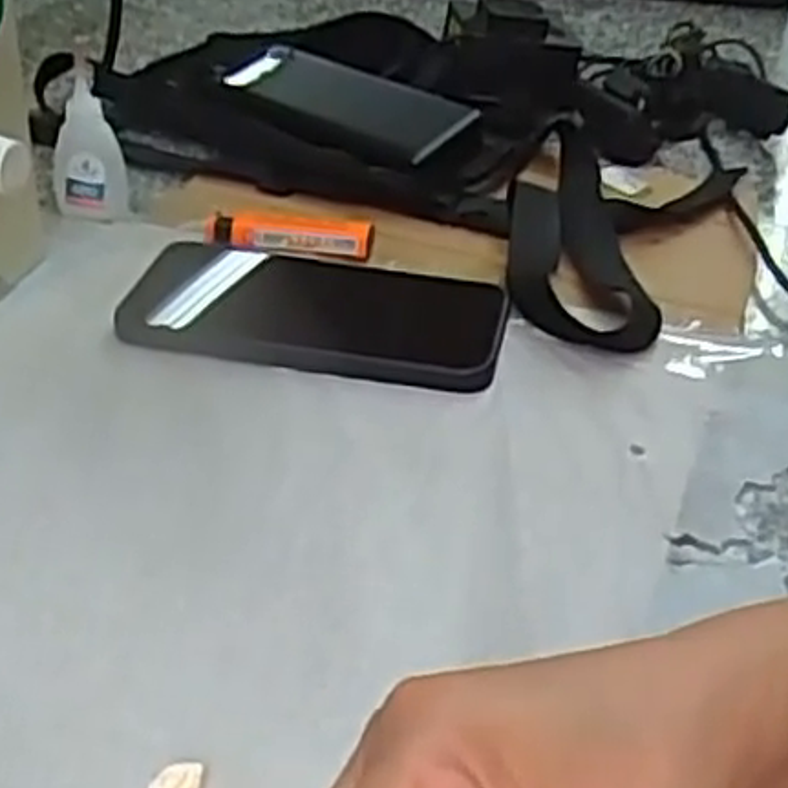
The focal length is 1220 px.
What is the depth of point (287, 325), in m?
0.537
